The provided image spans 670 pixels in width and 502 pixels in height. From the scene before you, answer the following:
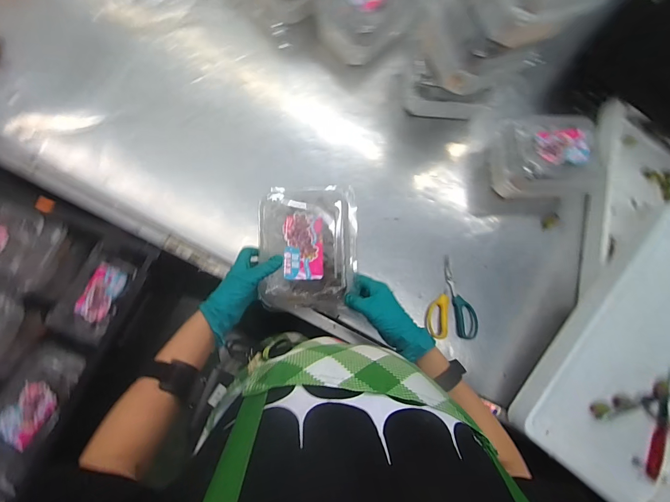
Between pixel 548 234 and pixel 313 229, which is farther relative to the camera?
pixel 548 234

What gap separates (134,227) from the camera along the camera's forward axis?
595mm

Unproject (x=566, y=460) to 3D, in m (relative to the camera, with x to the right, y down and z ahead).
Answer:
(0.377, 0.343, 0.573)

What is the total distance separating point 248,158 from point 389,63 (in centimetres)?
36.7

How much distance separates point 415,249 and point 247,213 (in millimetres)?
323

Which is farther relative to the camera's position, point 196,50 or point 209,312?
point 196,50

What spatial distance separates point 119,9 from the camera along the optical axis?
670mm

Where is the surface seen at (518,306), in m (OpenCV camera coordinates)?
(0.361, 0.109, 0.691)

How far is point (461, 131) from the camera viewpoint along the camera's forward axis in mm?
732

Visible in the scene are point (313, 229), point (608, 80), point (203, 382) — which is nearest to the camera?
point (203, 382)

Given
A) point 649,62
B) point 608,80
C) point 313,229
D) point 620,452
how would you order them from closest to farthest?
point 313,229 → point 620,452 → point 649,62 → point 608,80

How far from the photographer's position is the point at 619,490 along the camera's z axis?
580 millimetres

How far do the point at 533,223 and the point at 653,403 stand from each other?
14.44 inches

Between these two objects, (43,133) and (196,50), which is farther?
(196,50)

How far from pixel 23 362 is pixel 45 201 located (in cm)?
32.9

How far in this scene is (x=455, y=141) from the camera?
2.435ft

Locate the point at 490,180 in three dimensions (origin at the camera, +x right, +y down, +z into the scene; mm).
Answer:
(312, -141, 704)

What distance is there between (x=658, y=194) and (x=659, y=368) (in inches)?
13.91

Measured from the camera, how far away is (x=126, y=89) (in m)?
0.660

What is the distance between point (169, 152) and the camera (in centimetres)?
65.8

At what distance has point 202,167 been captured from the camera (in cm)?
66.1

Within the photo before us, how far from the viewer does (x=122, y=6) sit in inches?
26.38

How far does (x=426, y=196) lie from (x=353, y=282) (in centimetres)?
26.8
